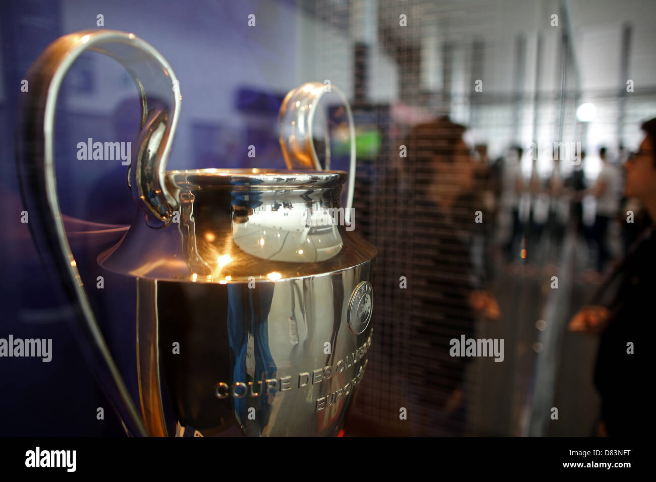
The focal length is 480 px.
(1) how wide would u say the curved trophy handle @ (141, 177) is
Answer in m.
Solution: ~0.139 metres
(2) The uefa emblem medallion @ (361, 307): how long, in m?
Solution: ~0.062 metres
(3) What's the distance between the uefa emblem medallion @ (361, 307) and the curved trophy handle @ (141, 177), in m?
Solution: ~0.278 metres
(4) Tell me how long the trophy rim @ (256, 177) is, end to end. Answer in m.
Solution: ~0.187 metres
